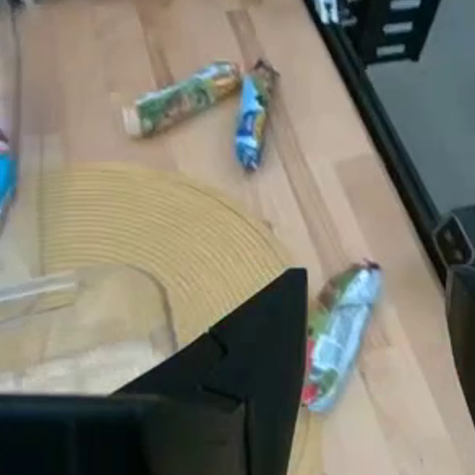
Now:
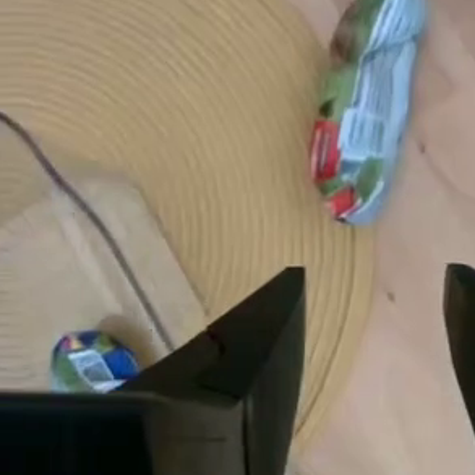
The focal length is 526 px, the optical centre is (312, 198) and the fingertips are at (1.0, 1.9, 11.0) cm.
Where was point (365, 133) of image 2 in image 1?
[330, 353]
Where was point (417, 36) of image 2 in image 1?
[371, 304]
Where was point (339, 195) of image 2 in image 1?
[306, 387]
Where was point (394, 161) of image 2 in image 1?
[344, 376]
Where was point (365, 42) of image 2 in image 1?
[339, 299]
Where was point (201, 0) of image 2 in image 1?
[244, 250]
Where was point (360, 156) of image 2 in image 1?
[324, 366]
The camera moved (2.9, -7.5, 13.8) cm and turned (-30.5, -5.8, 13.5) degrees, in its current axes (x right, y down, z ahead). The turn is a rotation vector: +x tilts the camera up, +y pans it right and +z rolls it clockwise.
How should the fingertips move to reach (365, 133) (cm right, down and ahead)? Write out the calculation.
In image 1: (330, 353)
Lens distortion: small
Corrected for the turn = (330, 353) rotated by (30.5, 5.8, -13.5) degrees = (386, 53)
Shift in y = 53 - 133 = -80 px
Pixels from centre = 53 - 198 = -145 px
Depth = (focal length × move down - pixels from centre × move ahead) / shift = (526 × (-7.5) - (-145) × 13.8) / (-80) = (-3945 - (-2001)) / (-80) = -1944 / (-80) = 24.3 cm
Right of the camera = (x - centre x) × depth / focal length = (365 - 312) × 24.3 / 526 = 2.4 cm
Down from the camera = (y - centre y) × depth / focal length = (133 - 198) × 24.3 / 526 = -3.0 cm
Offset = (right, down, depth) - fingertips = (2.4, -3.0, 24.3) - (1.0, 1.9, 11.0) = (1.4, -4.9, 13.3) cm
If I closed now, would that point be between the fingertips? no
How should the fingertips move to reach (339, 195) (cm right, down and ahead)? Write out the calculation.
In image 1: (306, 387)
Lens distortion: small
Corrected for the turn = (306, 387) rotated by (30.5, 5.8, -13.5) degrees = (369, 91)
Shift in y = 91 - 195 = -104 px
Pixels from centre = 91 - 198 = -107 px
Depth = (focal length × move down - pixels from centre × move ahead) / shift = (526 × (-7.5) - (-107) × 13.8) / (-104) = (-3945 - (-1476.6)) / (-104) = -2468.4 / (-104) = 23.7 cm
Right of the camera = (x - centre x) × depth / focal length = (339 - 312) × 23.7 / 526 = 1.2 cm
Down from the camera = (y - centre y) × depth / focal length = (195 - 198) × 23.7 / 526 = -0.1 cm
Offset = (right, down, depth) - fingertips = (1.2, -0.1, 23.7) - (1.0, 1.9, 11.0) = (0.2, -2.0, 12.7) cm
If I closed now, would that point be between the fingertips? no
